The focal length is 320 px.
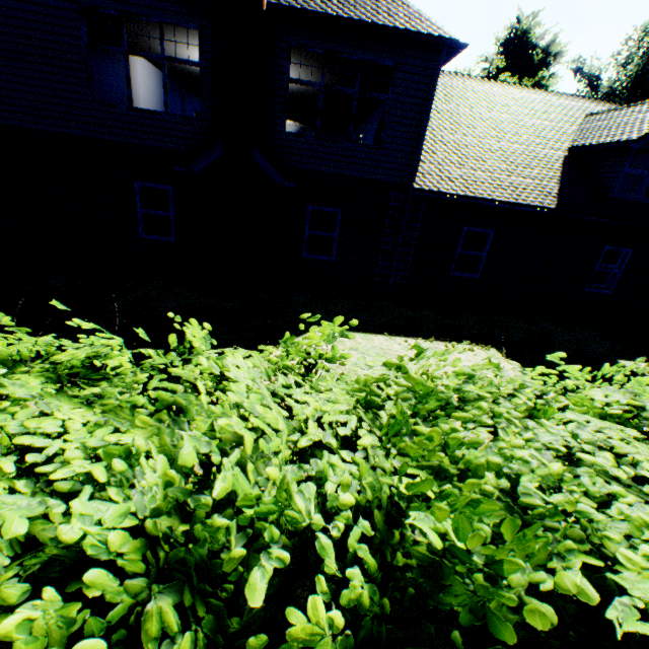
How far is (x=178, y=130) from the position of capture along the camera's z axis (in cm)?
888

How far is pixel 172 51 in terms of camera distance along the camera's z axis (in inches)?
449

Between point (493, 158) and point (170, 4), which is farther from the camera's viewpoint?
point (493, 158)

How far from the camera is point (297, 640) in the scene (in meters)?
1.02

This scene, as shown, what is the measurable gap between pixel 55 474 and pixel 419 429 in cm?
160

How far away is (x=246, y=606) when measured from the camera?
124 centimetres

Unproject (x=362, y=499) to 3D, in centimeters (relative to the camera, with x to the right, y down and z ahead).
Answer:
(16, 76, 140)

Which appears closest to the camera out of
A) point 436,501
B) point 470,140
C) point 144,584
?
point 144,584

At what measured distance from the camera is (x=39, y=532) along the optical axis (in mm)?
1258

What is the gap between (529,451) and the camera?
4.98ft

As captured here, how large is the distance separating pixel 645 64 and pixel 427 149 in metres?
53.9

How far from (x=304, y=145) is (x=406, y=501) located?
9.72 metres

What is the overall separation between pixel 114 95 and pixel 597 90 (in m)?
62.0

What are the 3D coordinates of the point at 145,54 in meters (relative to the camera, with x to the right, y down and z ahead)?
(-4.51, -6.81, 8.17)

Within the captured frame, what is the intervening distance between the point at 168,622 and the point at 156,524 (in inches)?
14.5

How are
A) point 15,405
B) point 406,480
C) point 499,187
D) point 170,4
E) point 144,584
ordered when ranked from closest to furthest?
point 144,584
point 406,480
point 15,405
point 170,4
point 499,187

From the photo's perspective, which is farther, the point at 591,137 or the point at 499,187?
the point at 591,137

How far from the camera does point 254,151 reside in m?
8.57

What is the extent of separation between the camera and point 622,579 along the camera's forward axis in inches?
44.3

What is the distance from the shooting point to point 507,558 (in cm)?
107

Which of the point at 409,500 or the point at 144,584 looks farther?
the point at 409,500

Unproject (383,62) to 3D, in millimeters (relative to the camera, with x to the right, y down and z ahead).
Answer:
(1554, -6866, 8500)

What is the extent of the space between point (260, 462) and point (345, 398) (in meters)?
0.71
